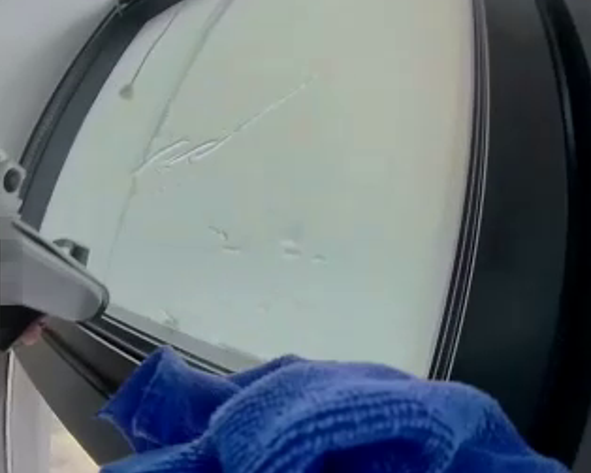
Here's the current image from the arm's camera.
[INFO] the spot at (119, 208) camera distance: 15 inches
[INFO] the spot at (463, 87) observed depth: 9 inches
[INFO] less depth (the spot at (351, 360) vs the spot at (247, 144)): the spot at (351, 360)
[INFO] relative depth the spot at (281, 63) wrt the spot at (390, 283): 6 inches
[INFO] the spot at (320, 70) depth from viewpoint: 12 inches
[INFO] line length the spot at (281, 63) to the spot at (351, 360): 13 inches
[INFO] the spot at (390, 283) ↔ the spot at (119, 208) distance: 15 inches
